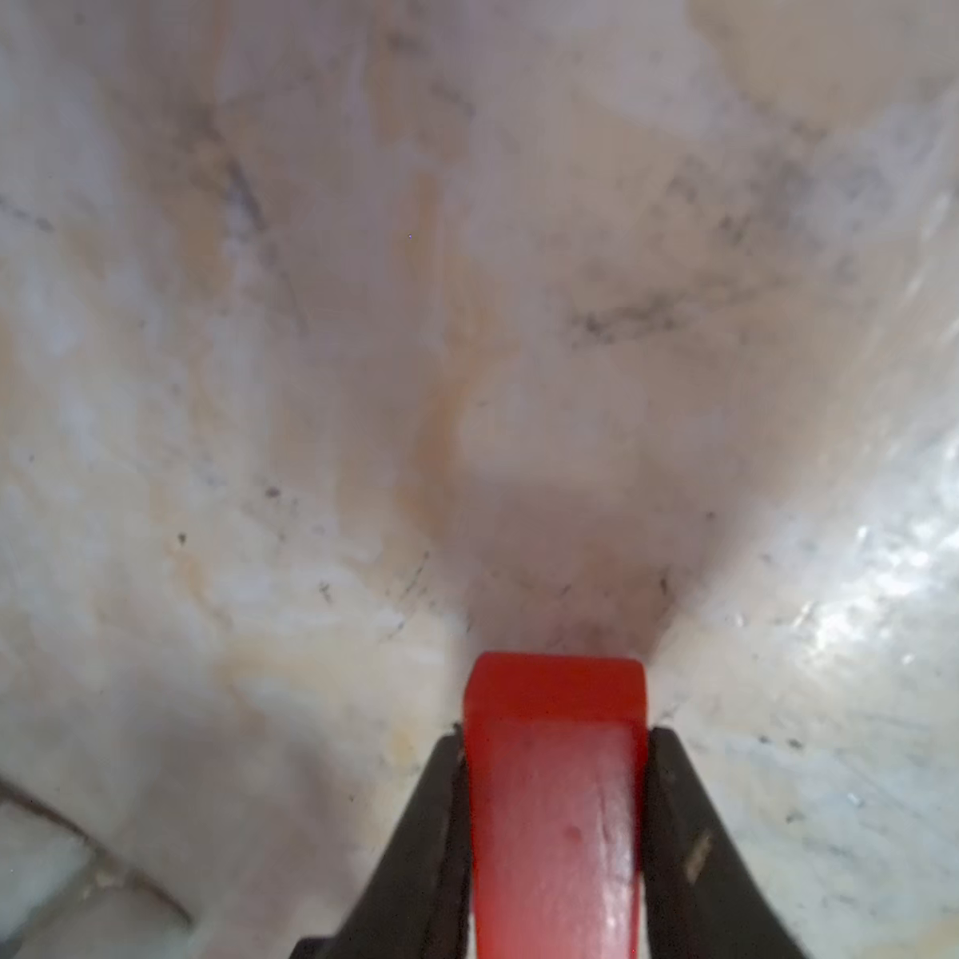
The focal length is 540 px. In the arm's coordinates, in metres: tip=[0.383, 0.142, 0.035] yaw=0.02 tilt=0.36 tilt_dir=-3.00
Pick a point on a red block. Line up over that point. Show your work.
Red block: pixel (554, 727)
Spot straight below the gripper: (551, 780)
Offset right in the image: about 0.001 m
Offset up in the image: about 0.017 m
Image right, in the arm's axes = (cos(yaw), sin(yaw)) = (cos(0.02), sin(0.02)) = (1.000, 0.020)
Image up, in the arm's axes = (-sin(yaw), cos(yaw)) = (-0.020, 1.000)
Move = offset right * image right + offset up * image up = 0.001 * (1.000, 0.020) + 0.017 * (-0.020, 1.000) = (0.001, 0.017) m
New position = tip + move = (0.383, 0.142) + (0.001, 0.017) = (0.384, 0.159) m
Distance to move = sqrt(0.001^2 + 0.017^2) = 0.017 m
Lined up before the move (within 0.02 m)? 0.017 < 0.02, so yes
